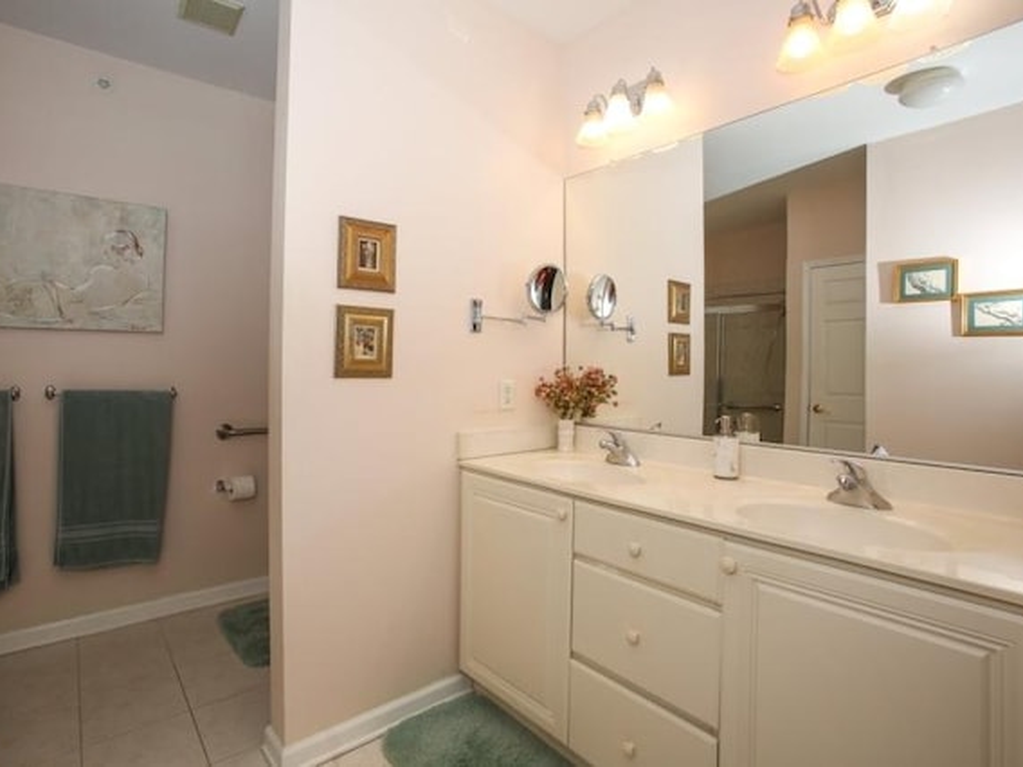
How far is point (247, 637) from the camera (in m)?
2.283
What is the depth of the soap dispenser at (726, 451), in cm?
157.5
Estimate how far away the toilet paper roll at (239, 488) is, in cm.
253.7
